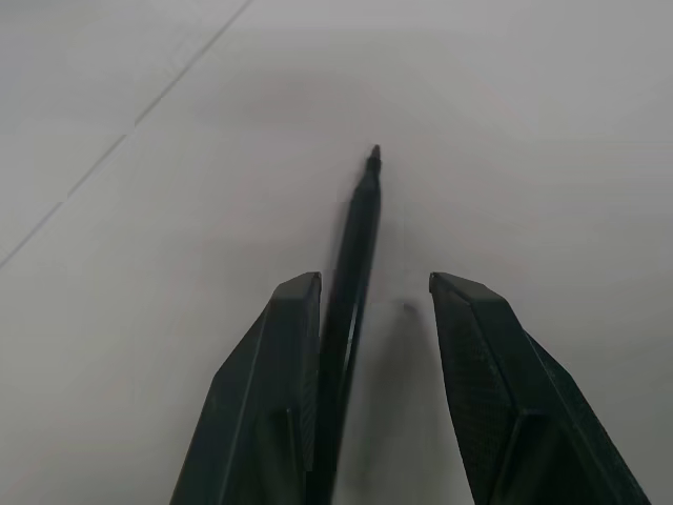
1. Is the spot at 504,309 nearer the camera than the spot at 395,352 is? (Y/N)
Y.
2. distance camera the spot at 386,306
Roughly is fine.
109 millimeters.
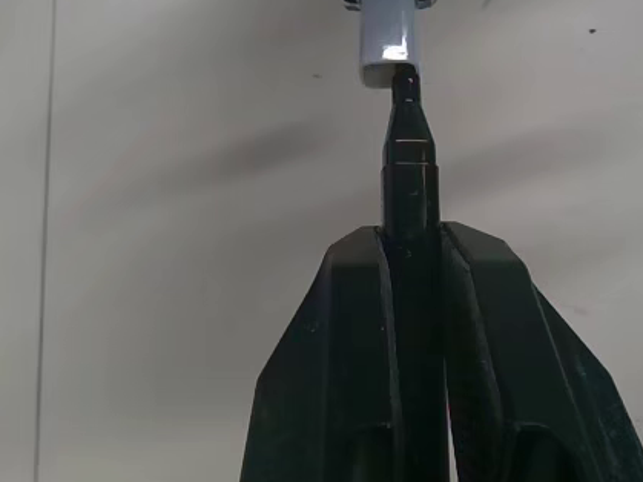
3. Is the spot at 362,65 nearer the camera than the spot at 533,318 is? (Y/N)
N.
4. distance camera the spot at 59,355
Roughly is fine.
236 millimeters.
